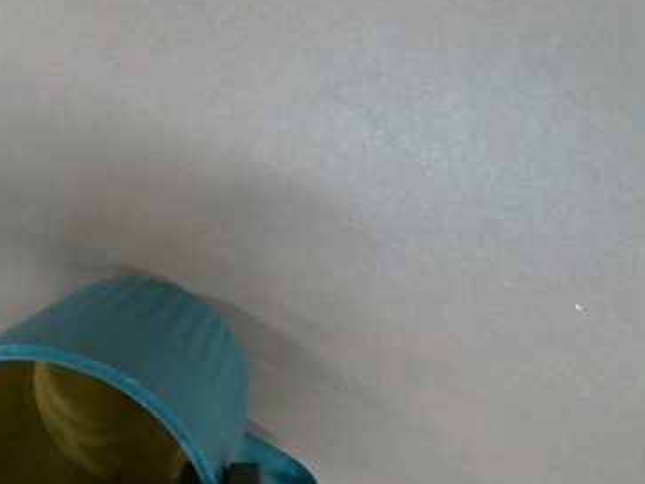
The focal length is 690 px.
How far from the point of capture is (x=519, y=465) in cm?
25.2

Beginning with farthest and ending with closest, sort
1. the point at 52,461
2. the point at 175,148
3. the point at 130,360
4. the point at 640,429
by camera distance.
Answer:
1. the point at 640,429
2. the point at 175,148
3. the point at 52,461
4. the point at 130,360

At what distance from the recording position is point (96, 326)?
157 mm

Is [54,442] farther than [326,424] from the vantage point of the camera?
No

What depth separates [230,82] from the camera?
0.231 metres

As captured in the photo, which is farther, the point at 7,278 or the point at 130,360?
the point at 7,278

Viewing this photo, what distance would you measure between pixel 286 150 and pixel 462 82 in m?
0.063

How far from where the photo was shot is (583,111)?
0.239 metres

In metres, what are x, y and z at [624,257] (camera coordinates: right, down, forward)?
(0.104, 0.005, 0.246)

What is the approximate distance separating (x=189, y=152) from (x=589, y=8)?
0.142 meters

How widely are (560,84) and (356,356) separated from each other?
0.379ft

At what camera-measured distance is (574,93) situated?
239 millimetres

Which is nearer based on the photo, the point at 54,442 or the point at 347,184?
the point at 54,442

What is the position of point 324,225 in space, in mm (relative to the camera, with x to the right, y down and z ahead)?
(0, -6, 238)

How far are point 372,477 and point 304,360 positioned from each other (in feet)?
0.164

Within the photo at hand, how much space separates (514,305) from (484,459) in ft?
0.188

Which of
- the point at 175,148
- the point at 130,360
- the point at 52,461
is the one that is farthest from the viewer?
the point at 175,148

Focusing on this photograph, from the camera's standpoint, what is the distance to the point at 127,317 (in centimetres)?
17.1

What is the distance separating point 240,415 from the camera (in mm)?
197

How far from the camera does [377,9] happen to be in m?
0.231

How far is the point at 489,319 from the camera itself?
24.5 centimetres

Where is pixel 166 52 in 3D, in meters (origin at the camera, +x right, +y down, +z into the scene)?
(-0.053, -0.064, 0.228)

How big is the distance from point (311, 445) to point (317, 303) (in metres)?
0.052
